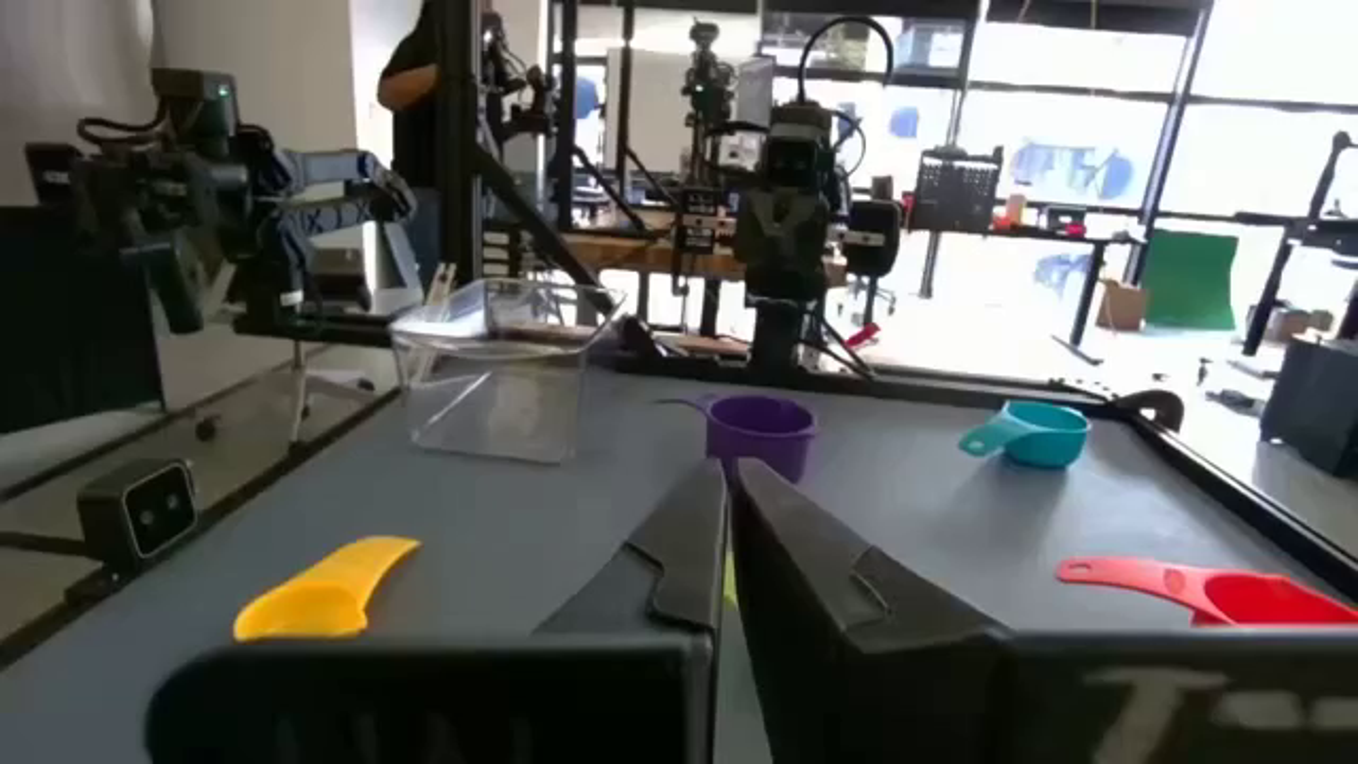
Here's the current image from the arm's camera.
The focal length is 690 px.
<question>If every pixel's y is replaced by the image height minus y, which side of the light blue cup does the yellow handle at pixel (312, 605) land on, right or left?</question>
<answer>Left</answer>
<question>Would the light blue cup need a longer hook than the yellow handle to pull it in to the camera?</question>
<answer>Yes</answer>
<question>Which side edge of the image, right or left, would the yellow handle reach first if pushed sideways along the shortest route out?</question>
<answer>Left</answer>
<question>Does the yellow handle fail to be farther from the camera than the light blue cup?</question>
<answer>Yes</answer>
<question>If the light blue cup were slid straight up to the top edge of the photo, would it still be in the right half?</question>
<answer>Yes</answer>
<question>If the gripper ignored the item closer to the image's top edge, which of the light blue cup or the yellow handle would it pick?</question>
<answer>The yellow handle</answer>
